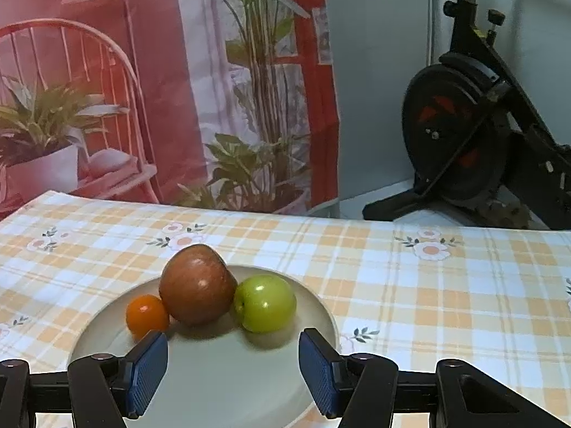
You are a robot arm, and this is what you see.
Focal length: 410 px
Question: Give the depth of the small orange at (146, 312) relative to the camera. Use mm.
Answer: 312 mm

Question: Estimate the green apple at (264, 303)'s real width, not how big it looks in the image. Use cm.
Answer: 4.7 cm

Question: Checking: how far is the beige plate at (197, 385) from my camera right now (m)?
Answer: 0.279 m

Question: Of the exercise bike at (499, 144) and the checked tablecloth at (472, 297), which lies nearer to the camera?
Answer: the checked tablecloth

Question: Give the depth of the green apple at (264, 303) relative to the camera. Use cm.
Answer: 29.3 cm

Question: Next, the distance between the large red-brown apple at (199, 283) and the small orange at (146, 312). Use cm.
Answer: 4.8 cm

